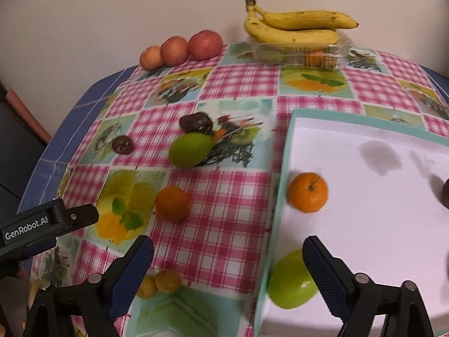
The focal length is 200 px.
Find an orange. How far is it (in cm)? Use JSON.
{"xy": [307, 192], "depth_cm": 15.3}
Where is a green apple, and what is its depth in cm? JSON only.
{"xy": [288, 284], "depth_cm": 11.8}
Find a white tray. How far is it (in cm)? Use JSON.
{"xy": [388, 216], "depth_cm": 14.4}
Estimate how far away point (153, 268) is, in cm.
18.2
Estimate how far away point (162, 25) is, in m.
0.384
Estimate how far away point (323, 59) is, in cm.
25.8
